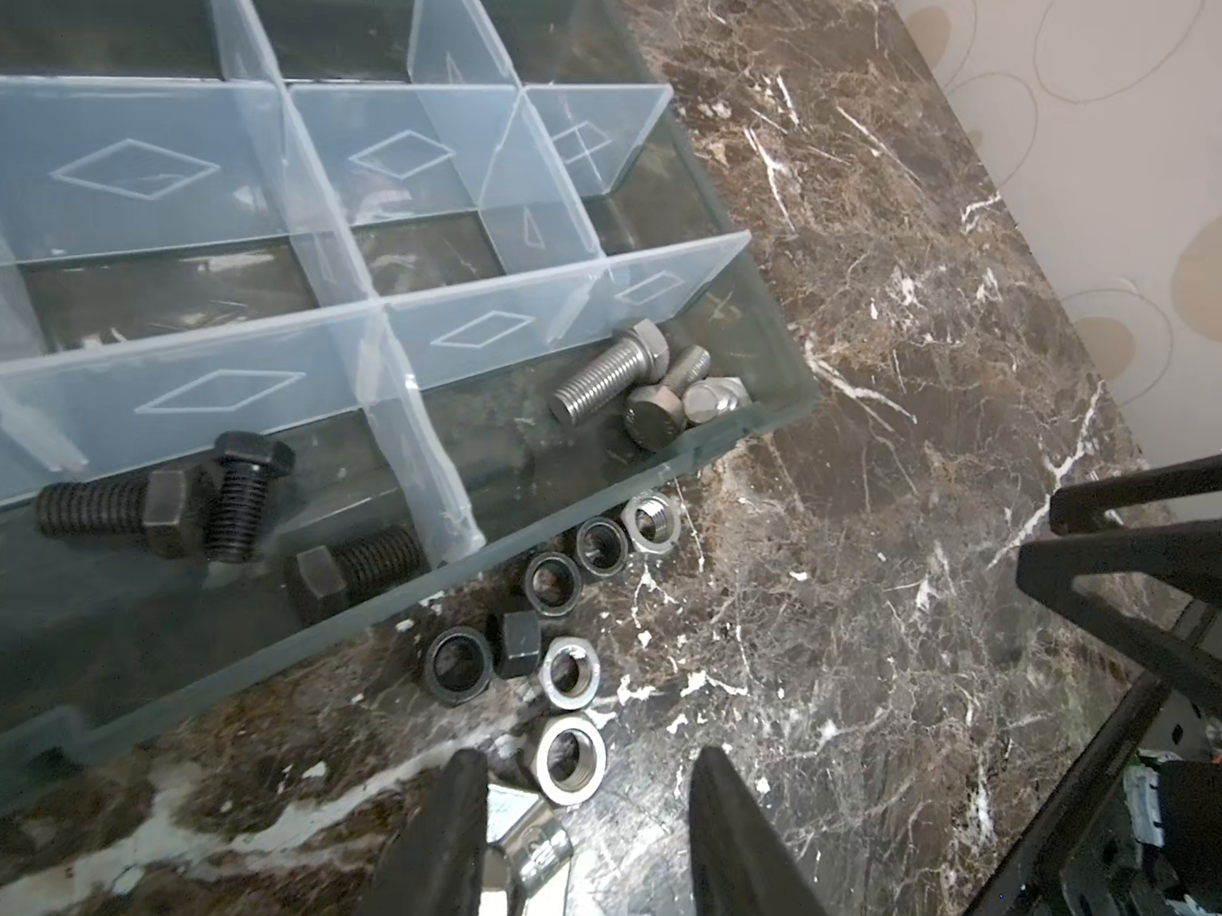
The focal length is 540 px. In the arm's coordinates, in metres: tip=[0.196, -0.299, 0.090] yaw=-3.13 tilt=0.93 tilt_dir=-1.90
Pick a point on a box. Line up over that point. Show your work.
Box: pixel (76, 662)
Going straight down, the gripper lands at: (469, 758)
Offset right in the image ≈ -0.100 m
Offset up in the image ≈ 0.023 m
Image right, in the arm's axes = (cos(yaw), sin(yaw)) = (cos(-3.13), sin(-3.13)) = (-1.000, -0.012)
Image up, in the arm's axes = (-sin(yaw), cos(yaw)) = (0.012, -1.000)
Move = offset right * image right + offset up * image up = -0.100 * (-1.000, -0.012) + 0.023 * (0.012, -1.000) = (0.100, -0.022) m
Goal = tip + move = (0.196, -0.299) + (0.100, -0.022) = (0.296, -0.321) m
Length of the move = sqrt(0.100^2 + (-0.022)^2) = 0.102 m
Already lined up (within 0.02 m)? 0.102 >= 0.02, so no
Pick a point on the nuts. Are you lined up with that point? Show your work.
Nuts: pixel (566, 670)
Going straight down, the gripper lands at: (469, 758)
Offset right in the image ≈ 0.031 m
Offset up in the image ≈ 0.025 m
Image right, in the arm's axes = (cos(yaw), sin(yaw)) = (cos(-3.13), sin(-3.13)) = (-1.000, -0.012)
Image up, in the arm's axes = (-sin(yaw), cos(yaw)) = (0.012, -1.000)
Move = offset right * image right + offset up * image up = 0.031 * (-1.000, -0.012) + 0.025 * (0.012, -1.000) = (-0.031, -0.025) m
Goal = tip + move = (0.196, -0.299) + (-0.031, -0.025) = (0.165, -0.324) m
Length of the move = sqrt((-0.031)^2 + (-0.025)^2) = 0.040 m
Lined up (within 0.02 m)? 0.040 >= 0.02, so no
